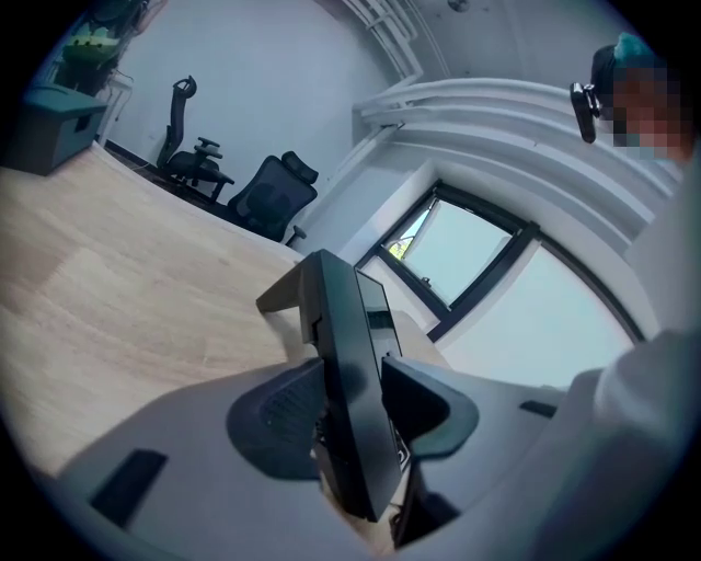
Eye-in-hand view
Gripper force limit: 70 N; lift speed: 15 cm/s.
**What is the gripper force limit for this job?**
The gripper force limit is 70 N.

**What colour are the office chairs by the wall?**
The office chairs are black.

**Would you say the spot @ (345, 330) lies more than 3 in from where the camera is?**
yes

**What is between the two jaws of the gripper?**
A dark, box-shaped device with a small screen is between the jaws.

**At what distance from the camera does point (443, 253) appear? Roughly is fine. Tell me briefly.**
Approximately 51 in.

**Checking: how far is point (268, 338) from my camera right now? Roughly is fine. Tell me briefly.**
6 in, roughly.

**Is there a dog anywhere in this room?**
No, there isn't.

